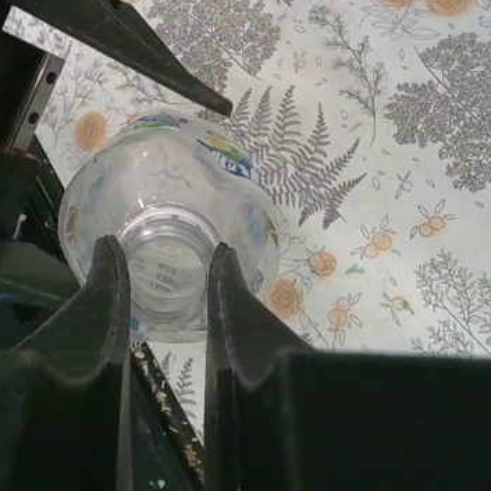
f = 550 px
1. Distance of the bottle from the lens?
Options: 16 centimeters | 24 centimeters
16 centimeters
